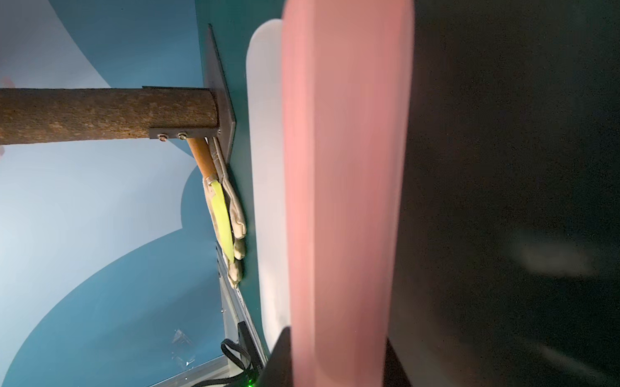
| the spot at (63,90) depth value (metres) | 0.28 |
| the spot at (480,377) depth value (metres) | 0.08 |
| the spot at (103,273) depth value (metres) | 0.55 |
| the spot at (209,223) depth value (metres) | 0.59 |
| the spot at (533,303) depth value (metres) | 0.06 |
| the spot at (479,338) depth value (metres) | 0.08 |
